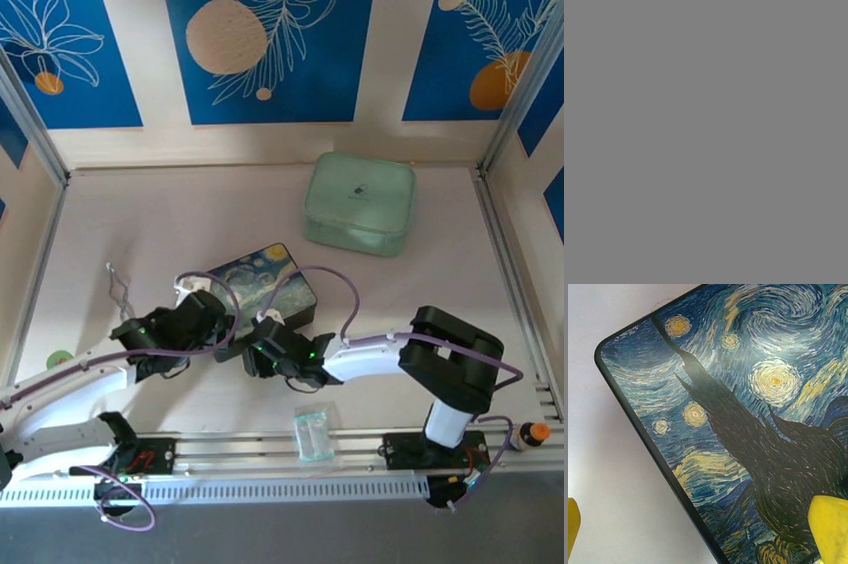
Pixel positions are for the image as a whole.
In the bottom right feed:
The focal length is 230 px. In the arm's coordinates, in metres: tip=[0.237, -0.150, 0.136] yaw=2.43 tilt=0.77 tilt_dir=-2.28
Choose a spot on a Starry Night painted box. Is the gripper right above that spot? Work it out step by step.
Starry Night painted box: pixel (765, 401)
Going straight down, the gripper lands at: (694, 504)
Gap right in the picture ≈ 0.044 m
Gap up in the picture ≈ 0.059 m
Picture right, in the arm's axes = (cos(yaw), sin(yaw)) = (cos(2.43), sin(2.43)) = (-0.757, 0.653)
Picture up, in the arm's axes = (-sin(yaw), cos(yaw)) = (-0.653, -0.757)
Move = gap right × picture right + gap up × picture up = 0.044 × (-0.757, 0.653) + 0.059 × (-0.653, -0.757) = (-0.072, -0.016) m
New position = tip + move = (0.237, -0.150) + (-0.072, -0.016) = (0.165, -0.166) m
Distance to move = √((-0.072)² + (-0.016)²) = 0.074 m
Lined up (within 0.02 m)? 0.074 ≥ 0.02, so no
